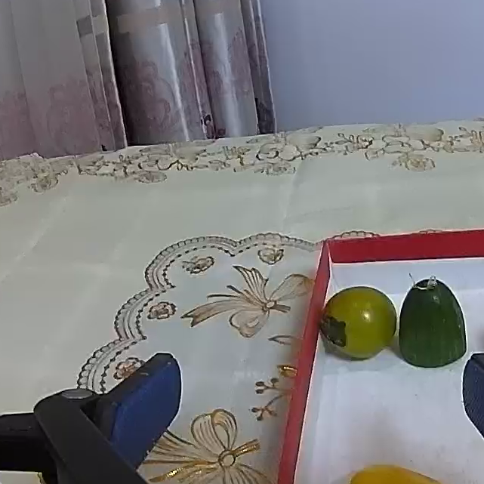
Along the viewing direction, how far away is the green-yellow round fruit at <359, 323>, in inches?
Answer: Roughly 9.9 inches.
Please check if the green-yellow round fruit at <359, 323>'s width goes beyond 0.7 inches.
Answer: yes
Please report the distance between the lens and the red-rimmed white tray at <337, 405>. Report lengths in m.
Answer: I'd say 0.241 meters.
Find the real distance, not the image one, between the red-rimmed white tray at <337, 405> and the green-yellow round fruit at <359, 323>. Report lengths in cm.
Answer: The distance is about 3.8 centimeters.
